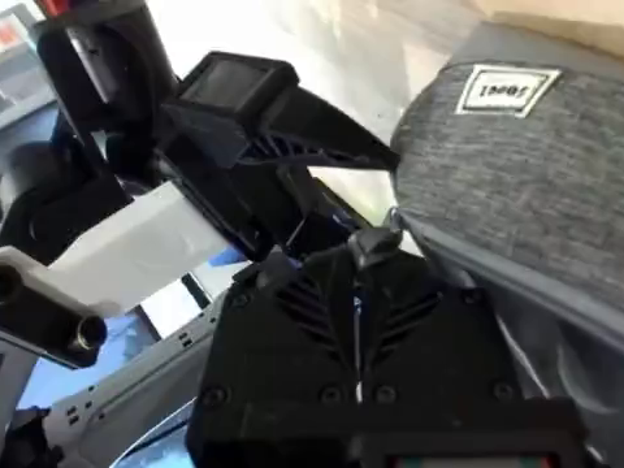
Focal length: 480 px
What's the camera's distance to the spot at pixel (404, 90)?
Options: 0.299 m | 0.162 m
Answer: 0.299 m
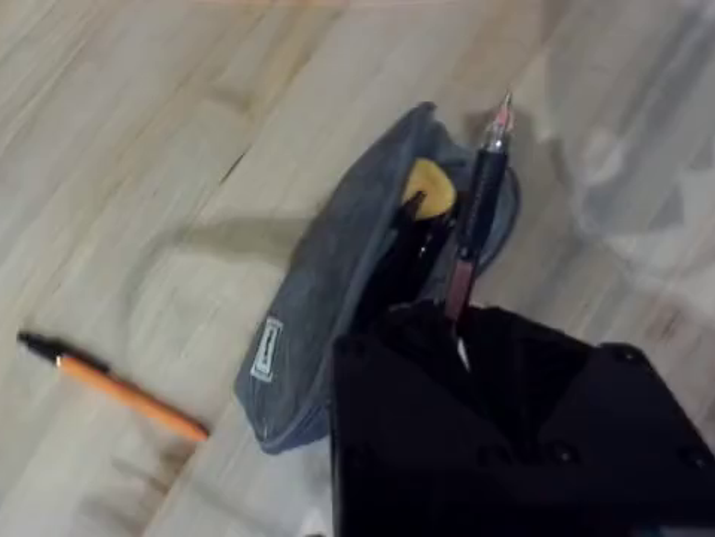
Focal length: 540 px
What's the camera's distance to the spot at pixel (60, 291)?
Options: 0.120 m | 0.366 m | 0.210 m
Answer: 0.366 m
